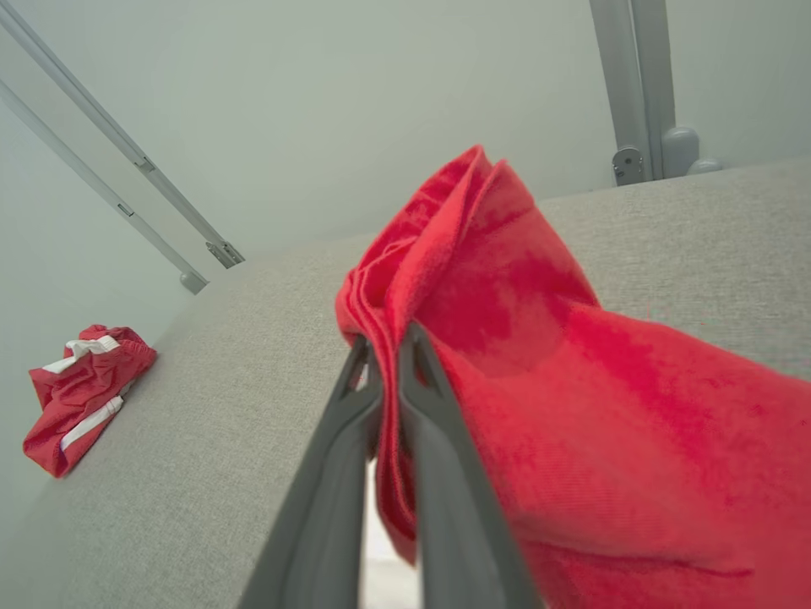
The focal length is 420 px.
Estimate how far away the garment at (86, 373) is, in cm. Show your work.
Physical size: about 17.7 cm
Endpoints: (26, 454), (121, 327)
Apparent size = sqrt((121 - 26)^2 + (454 - 327)^2) = 159 px
Depth = focal length * physical size / apparent size = 420 * 17.7 / 159 = 46.8 cm
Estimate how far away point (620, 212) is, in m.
0.331
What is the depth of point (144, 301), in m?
1.027
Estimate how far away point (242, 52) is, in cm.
69.1
